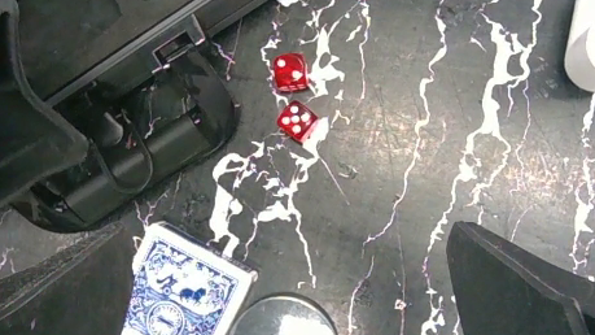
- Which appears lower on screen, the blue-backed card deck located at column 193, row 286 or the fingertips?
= the blue-backed card deck located at column 193, row 286
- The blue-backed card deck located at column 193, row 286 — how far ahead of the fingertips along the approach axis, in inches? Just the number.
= 3
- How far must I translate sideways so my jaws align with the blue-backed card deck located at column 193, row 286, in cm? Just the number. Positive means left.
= +6
